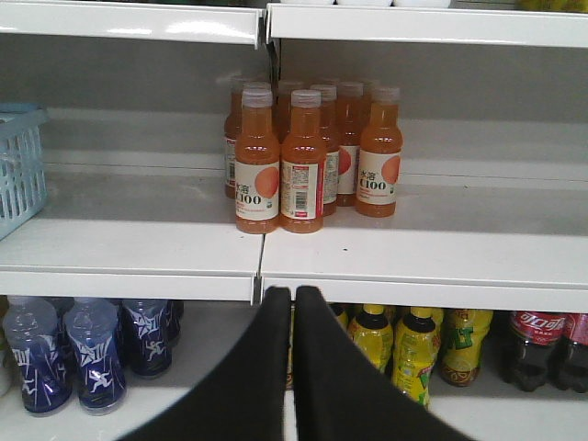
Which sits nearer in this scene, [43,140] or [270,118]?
[270,118]

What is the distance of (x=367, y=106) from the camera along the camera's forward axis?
0.695m

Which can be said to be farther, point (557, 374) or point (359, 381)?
point (557, 374)

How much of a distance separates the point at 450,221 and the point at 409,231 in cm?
8.4

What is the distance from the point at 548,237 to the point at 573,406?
313 millimetres

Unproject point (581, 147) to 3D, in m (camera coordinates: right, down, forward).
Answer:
(0.523, -0.107, 0.826)

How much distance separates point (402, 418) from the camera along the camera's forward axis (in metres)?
0.063

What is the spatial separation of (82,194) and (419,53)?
61.0 centimetres

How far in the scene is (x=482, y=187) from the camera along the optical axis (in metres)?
0.846

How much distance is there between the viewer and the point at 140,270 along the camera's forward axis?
547 millimetres

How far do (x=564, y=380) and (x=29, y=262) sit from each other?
0.837 metres

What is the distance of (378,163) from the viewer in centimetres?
67.6

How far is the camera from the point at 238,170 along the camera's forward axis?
616 mm

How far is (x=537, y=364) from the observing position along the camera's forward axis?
0.753 metres

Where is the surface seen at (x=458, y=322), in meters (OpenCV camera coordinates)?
(0.269, 0.186, 0.736)

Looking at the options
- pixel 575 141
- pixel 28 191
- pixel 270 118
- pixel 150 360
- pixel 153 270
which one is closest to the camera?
pixel 153 270

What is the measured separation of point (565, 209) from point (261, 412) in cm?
83.6

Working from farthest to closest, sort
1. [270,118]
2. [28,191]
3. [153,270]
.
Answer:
1. [28,191]
2. [270,118]
3. [153,270]

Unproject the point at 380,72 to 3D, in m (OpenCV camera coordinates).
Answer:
(0.153, -0.233, 0.788)

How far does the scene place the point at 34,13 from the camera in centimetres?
42.4

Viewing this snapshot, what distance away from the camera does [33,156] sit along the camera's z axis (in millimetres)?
648

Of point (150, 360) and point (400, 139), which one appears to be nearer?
point (400, 139)

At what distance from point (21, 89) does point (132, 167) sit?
227 mm
